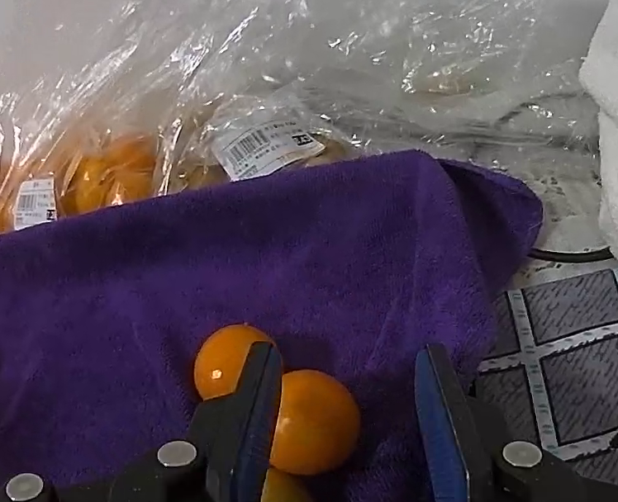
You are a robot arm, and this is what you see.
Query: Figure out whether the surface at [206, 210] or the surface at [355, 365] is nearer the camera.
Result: the surface at [355, 365]
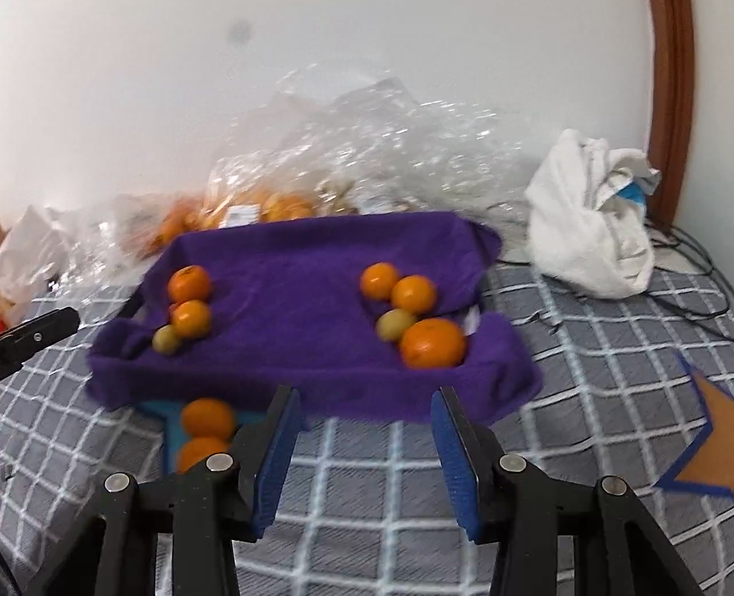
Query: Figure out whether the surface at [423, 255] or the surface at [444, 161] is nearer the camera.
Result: the surface at [423, 255]
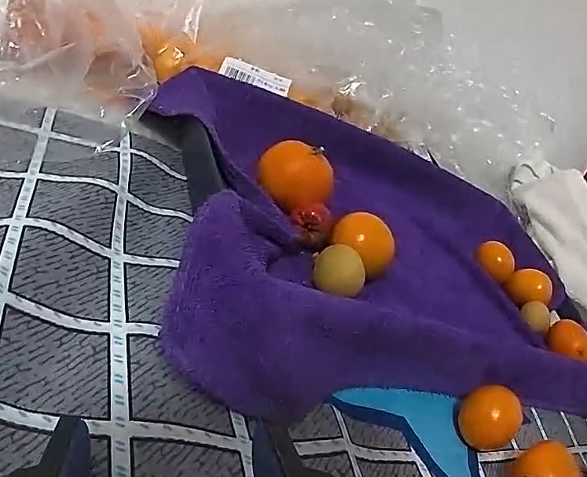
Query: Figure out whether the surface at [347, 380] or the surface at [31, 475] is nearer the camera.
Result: the surface at [31, 475]
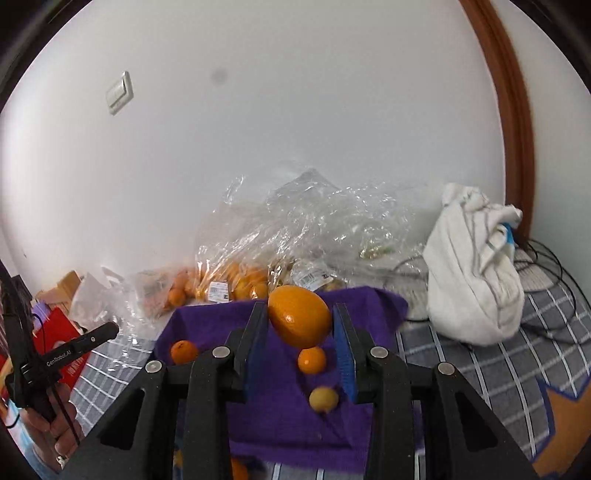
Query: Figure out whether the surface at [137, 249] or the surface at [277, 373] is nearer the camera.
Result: the surface at [277, 373]
